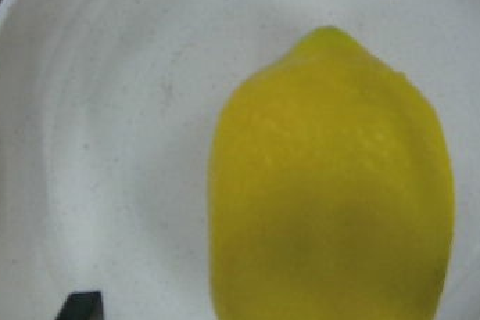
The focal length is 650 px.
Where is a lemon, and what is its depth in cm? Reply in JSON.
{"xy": [333, 202], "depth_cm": 13.4}
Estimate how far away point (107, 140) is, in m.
0.188
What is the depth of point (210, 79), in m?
0.189
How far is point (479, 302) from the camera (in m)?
0.200
